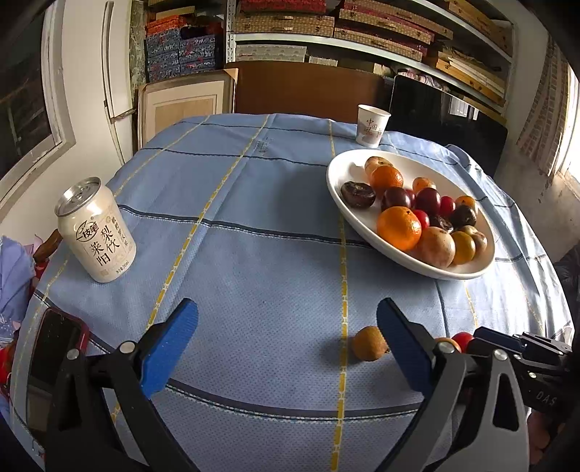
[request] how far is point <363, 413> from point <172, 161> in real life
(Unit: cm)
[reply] 41.5 centimetres
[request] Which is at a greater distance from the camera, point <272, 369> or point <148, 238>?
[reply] point <148, 238>
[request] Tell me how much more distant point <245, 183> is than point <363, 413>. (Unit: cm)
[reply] 17.8 centimetres
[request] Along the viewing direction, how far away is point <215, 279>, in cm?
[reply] 19.0 centimetres
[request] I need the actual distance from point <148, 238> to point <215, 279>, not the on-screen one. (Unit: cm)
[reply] 10.2 centimetres
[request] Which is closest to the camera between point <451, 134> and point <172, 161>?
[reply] point <172, 161>
